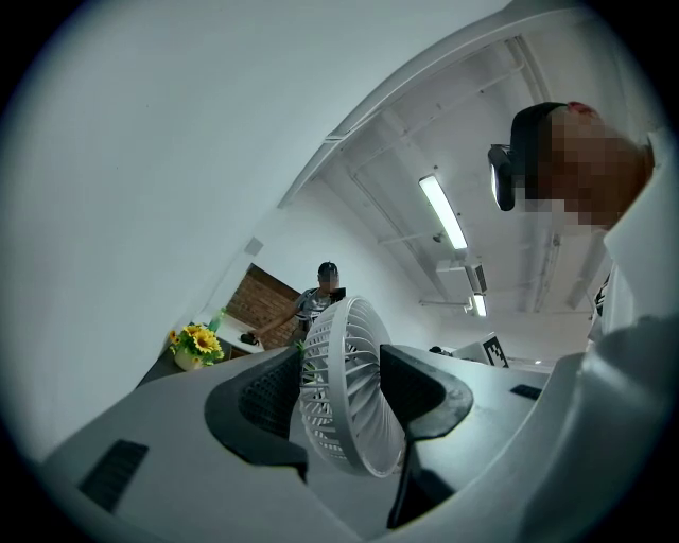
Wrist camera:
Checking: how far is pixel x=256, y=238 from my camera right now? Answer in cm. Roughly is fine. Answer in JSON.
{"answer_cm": 193}
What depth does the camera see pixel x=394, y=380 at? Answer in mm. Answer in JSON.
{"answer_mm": 91}
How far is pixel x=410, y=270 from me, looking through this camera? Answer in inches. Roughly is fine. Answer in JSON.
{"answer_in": 149}
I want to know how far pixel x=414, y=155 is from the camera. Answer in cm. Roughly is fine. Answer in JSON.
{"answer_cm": 187}
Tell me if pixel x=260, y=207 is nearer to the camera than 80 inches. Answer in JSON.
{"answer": true}
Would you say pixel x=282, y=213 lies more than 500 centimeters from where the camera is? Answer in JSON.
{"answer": false}
